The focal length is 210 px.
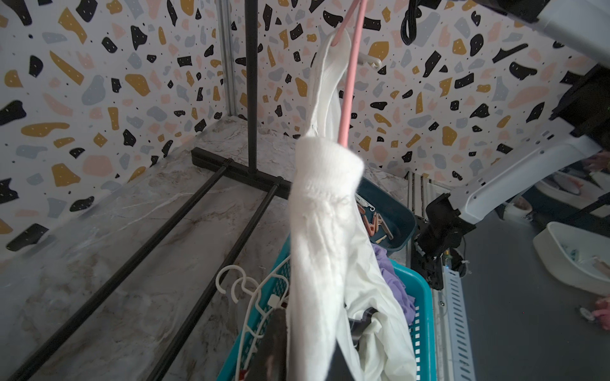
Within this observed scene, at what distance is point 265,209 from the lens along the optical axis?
1.796ft

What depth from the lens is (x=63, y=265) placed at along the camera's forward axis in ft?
1.317

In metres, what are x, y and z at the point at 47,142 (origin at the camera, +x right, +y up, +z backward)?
(-0.471, 0.098, -0.396)

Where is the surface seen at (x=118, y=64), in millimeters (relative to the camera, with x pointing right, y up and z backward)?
(-400, 277, -470)

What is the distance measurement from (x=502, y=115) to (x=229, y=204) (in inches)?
30.99

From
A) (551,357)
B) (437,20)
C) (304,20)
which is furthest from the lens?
(304,20)

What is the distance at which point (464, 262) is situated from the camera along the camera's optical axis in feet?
1.821

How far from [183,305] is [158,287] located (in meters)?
0.063

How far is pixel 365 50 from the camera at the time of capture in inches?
24.40

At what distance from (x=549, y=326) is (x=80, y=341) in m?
0.922

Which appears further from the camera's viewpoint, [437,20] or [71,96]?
[437,20]

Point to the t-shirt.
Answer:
(323, 246)

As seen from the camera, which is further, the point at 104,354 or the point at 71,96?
the point at 71,96

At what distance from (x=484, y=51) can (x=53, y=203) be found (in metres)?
1.032

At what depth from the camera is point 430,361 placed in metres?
0.307

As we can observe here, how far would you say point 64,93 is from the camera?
0.400 metres

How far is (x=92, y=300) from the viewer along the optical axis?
13.99 inches

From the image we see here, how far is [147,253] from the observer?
42.4 centimetres
